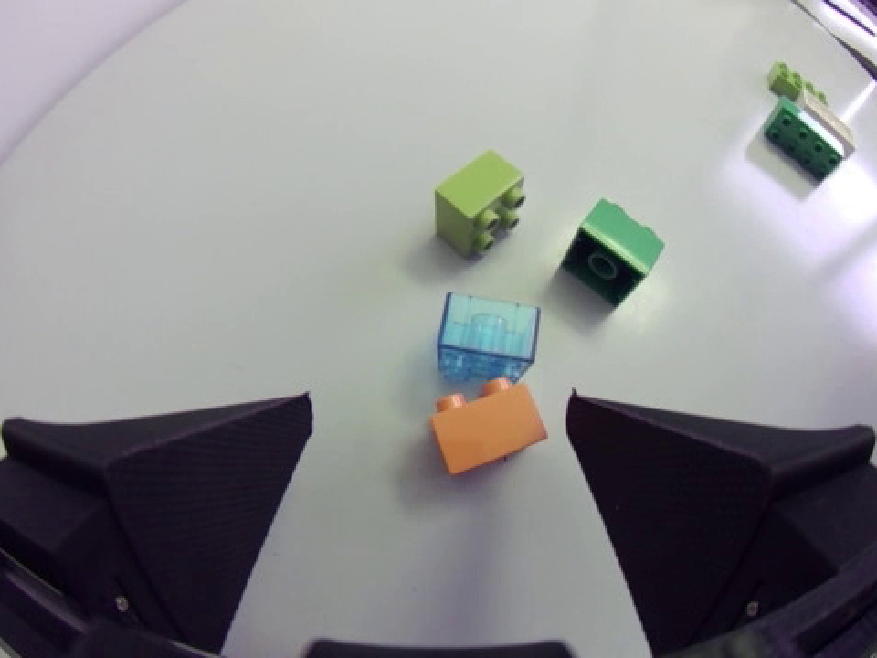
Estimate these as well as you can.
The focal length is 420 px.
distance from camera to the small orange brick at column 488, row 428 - 118 mm
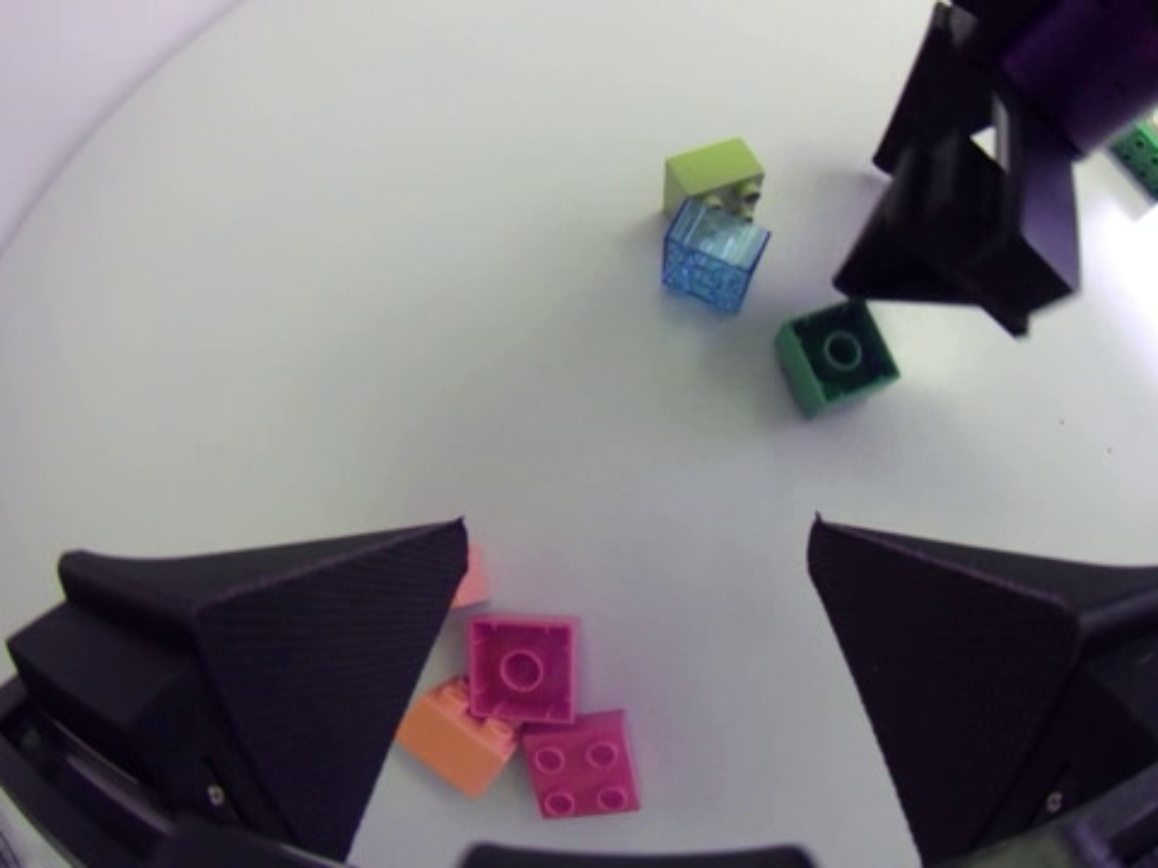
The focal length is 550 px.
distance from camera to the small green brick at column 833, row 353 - 176 mm
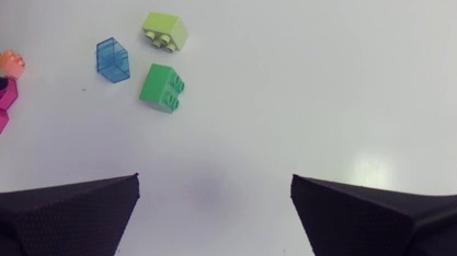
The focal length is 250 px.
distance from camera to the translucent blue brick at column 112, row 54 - 204 mm
